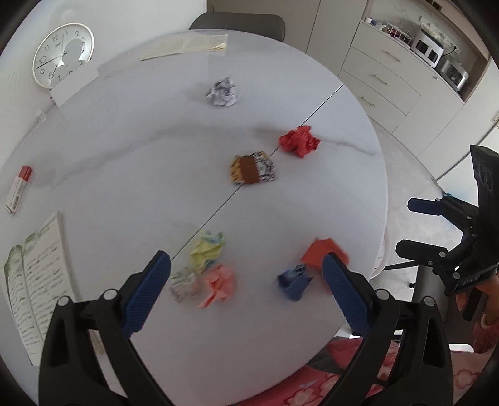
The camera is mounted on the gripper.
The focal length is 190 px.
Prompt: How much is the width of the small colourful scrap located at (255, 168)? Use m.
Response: 0.043

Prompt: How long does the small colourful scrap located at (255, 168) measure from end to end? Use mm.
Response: 67

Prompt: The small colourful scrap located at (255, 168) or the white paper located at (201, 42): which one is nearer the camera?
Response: small colourful scrap

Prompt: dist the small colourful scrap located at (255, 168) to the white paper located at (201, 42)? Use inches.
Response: 24.5

